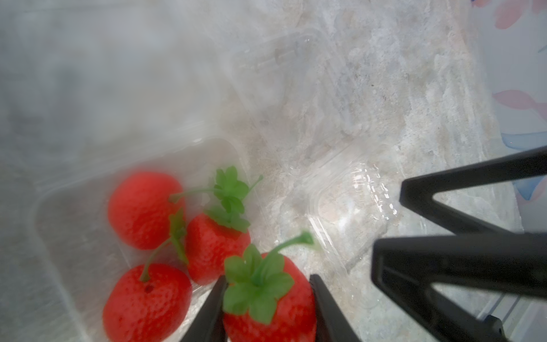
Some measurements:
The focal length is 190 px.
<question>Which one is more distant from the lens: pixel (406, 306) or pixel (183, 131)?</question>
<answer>pixel (183, 131)</answer>
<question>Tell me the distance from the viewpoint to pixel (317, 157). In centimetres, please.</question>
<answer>17.4</answer>
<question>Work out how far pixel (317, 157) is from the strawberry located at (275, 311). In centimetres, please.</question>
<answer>12.7</answer>
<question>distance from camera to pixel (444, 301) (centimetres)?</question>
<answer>5.4</answer>
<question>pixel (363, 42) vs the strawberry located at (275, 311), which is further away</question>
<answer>pixel (363, 42)</answer>
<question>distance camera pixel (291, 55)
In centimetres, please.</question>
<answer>17.0</answer>
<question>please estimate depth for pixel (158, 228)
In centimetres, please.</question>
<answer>9.9</answer>
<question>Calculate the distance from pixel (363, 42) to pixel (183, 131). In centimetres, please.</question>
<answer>20.6</answer>
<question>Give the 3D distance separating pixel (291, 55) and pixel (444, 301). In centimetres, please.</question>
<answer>17.9</answer>
